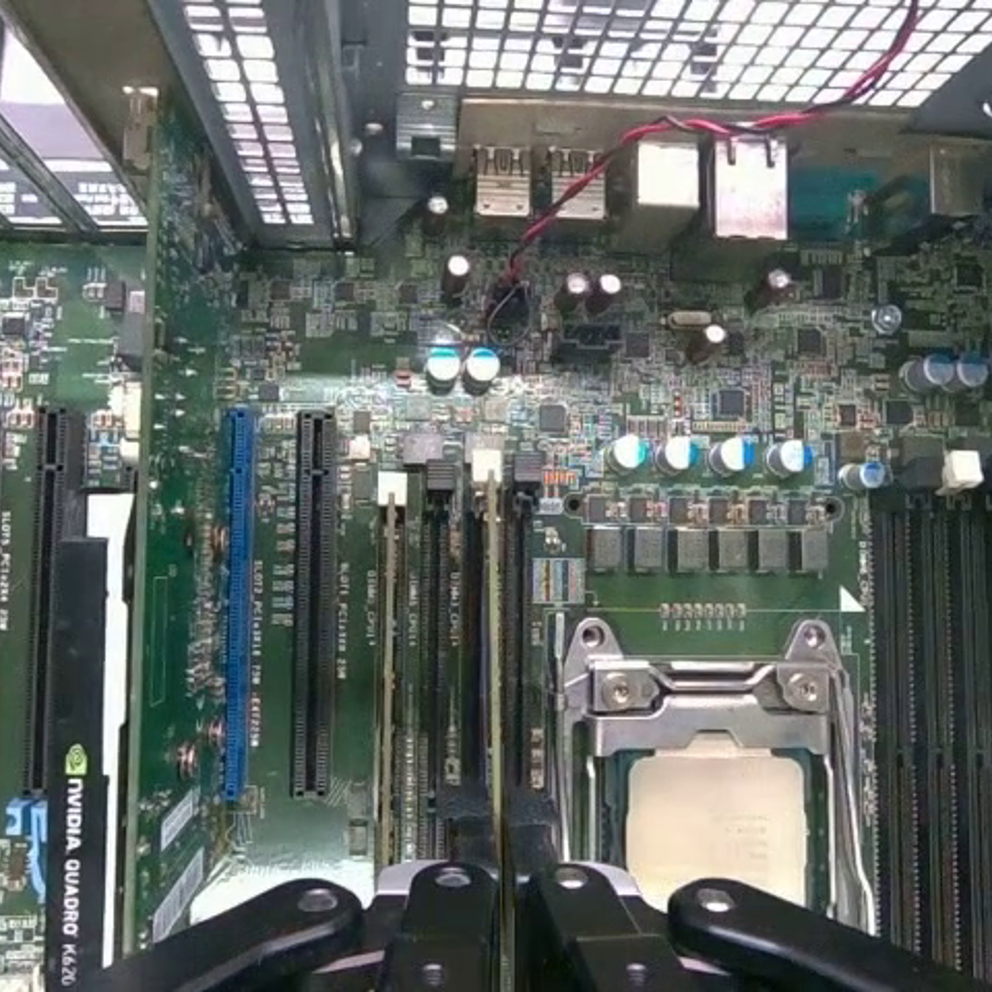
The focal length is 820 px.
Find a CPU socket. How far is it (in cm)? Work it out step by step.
Position in the image: (724, 786)
Endpoints: (559, 770), (858, 776)
Size in the image = √((858 - 559)² + (776 - 770)²) = 299 px
Actual size ≈ 7.4 cm
Depth = focal length × actual size / size in the image = 820 × 7.4 / 299 = 20.3 cm
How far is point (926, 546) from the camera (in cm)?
20.3
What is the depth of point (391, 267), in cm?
20.6
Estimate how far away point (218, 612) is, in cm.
17.6
